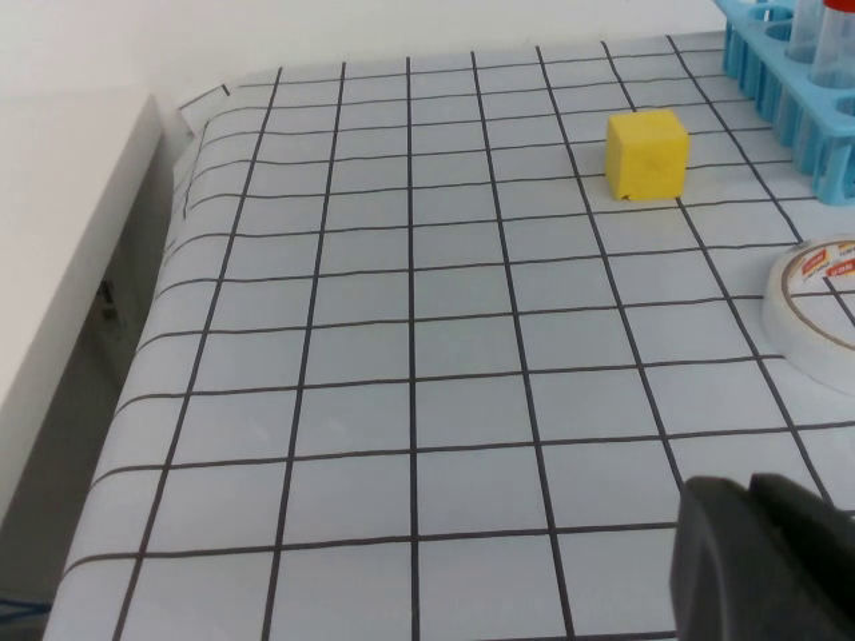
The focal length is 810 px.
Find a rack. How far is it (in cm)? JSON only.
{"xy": [788, 80], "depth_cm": 46.4}
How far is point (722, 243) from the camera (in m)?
0.430
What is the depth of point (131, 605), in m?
0.284
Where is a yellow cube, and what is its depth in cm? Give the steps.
Position in the image: (648, 152)
Edge pixels: (647, 111), (647, 200)
Apparent size = 200 - 111 = 89 px
Actual size: about 5.0 cm
Distance from the camera = focal length * actual size / apparent size = 810 * 5.0 / 89 = 45.5 cm
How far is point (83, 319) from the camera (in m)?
0.478
